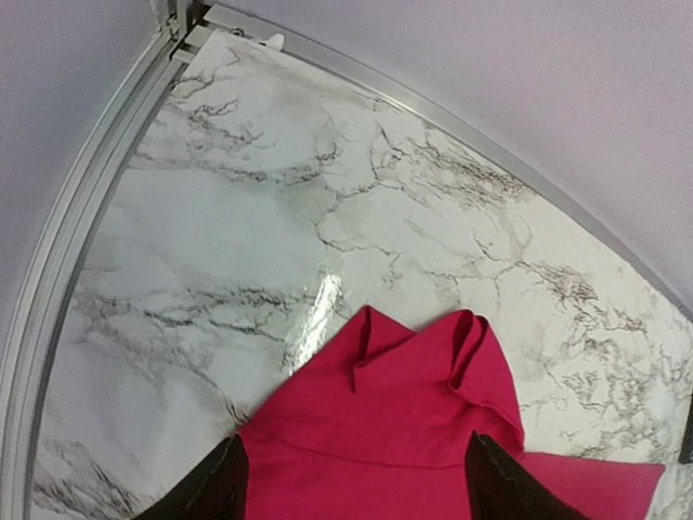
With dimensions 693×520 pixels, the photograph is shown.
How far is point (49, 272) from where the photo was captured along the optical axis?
17.7 centimetres

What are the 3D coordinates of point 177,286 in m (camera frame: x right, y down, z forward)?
(-0.105, 0.011, 0.201)

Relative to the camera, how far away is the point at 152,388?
0.618 ft

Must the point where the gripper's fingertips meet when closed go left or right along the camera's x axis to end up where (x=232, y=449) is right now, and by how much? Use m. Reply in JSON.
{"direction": "left", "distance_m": 0.033}

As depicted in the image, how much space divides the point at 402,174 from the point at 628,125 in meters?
0.196

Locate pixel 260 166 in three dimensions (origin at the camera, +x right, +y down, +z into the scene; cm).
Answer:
(-6.1, -6.6, 22.7)

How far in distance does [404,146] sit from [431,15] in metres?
0.102

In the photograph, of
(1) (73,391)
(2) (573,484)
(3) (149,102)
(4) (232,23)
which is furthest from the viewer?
(2) (573,484)

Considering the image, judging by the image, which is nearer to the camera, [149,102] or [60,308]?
[60,308]

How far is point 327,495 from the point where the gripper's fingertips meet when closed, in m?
0.155

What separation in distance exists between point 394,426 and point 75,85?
1.040ft

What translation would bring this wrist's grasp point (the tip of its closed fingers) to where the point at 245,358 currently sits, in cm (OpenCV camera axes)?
(-6.6, 0.2, 11.7)

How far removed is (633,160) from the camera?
25.2 cm

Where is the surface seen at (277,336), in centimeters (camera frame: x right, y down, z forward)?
(-4.7, 4.2, 21.9)

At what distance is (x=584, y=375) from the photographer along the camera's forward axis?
31.3 centimetres

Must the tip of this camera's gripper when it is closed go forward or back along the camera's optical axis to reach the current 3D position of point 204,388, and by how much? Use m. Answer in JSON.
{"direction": "forward", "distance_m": 0.107}

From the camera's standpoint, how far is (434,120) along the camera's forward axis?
283 millimetres

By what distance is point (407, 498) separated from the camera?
231 mm

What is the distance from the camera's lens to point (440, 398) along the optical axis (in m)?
0.249

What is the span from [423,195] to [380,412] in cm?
15.8

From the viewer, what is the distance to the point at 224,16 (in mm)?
240

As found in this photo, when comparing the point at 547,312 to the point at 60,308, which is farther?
the point at 547,312

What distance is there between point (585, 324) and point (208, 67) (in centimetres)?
40.8

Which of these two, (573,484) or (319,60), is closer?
(319,60)

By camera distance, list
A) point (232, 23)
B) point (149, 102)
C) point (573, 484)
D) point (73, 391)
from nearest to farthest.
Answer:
point (73, 391) < point (149, 102) < point (232, 23) < point (573, 484)

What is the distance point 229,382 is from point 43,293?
0.445 ft

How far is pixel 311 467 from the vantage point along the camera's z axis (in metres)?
0.211
